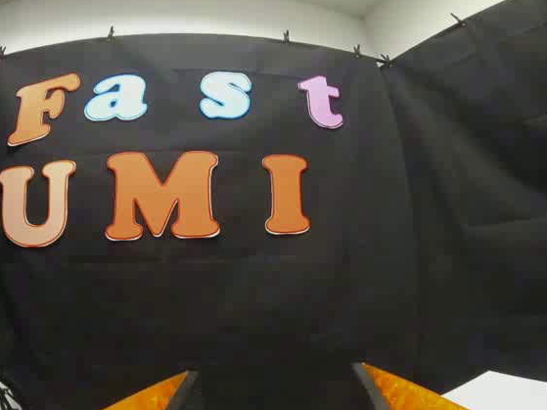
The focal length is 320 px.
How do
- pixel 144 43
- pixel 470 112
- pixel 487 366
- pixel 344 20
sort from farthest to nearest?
pixel 344 20
pixel 144 43
pixel 470 112
pixel 487 366

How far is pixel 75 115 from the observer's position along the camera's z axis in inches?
40.87

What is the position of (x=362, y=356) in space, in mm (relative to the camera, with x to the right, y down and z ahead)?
(365, 690, 1120)

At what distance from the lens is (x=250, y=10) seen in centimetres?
199.2

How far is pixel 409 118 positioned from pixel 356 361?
124.1 cm

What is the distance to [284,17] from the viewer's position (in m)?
2.066

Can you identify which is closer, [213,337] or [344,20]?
[213,337]

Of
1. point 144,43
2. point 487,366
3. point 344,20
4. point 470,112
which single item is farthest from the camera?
point 344,20

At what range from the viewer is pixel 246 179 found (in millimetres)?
1157

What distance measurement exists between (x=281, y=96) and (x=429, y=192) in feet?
2.516

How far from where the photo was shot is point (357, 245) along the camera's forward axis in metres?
1.220

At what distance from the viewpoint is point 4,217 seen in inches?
35.92

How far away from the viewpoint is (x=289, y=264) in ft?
3.730

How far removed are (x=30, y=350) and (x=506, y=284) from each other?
6.036 ft

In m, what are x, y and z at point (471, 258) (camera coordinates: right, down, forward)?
(0.743, 0.207, 1.026)

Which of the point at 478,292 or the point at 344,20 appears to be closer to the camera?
the point at 478,292

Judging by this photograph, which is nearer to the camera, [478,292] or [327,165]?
[478,292]

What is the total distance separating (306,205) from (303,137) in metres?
0.323

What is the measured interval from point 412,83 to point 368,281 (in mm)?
1073

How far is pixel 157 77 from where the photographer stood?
1163mm

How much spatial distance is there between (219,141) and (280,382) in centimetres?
106.9

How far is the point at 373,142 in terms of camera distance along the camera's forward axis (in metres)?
1.349

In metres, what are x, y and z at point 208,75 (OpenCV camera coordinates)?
(-0.263, -0.624, 1.222)
